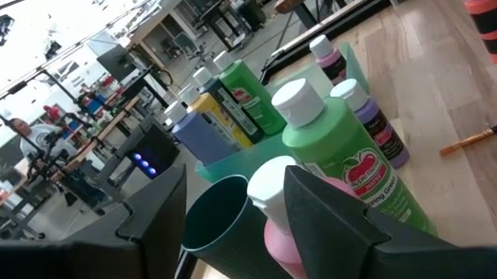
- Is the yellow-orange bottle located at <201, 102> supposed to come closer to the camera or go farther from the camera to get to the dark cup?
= closer
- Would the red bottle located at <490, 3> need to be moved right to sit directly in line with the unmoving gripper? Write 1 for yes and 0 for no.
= 0
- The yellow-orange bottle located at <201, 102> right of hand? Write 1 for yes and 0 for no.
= 0
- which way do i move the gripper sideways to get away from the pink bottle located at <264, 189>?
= left
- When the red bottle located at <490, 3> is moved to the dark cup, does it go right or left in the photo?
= left
